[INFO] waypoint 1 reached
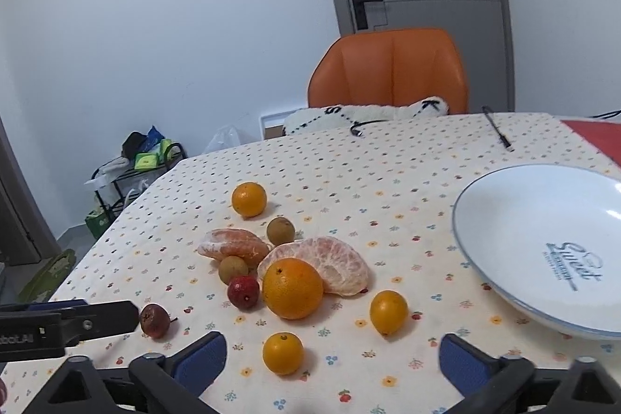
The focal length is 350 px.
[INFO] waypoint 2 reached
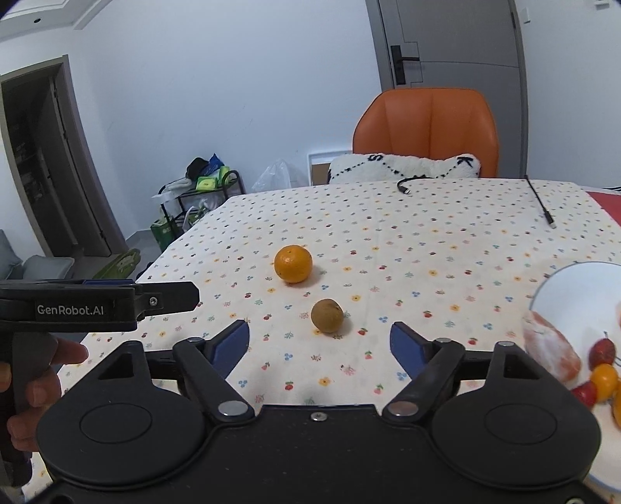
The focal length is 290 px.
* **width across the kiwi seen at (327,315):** 29 millimeters
